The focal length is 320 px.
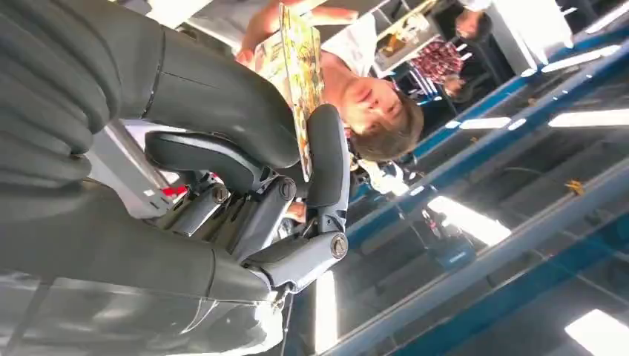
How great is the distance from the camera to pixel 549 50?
4906 mm

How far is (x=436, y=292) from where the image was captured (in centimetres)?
251.2

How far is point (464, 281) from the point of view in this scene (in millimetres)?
2477

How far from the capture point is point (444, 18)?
250.3cm

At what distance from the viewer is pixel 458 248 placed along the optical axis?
2.401 m

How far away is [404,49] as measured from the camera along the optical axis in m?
2.351

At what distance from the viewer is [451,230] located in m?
2.476
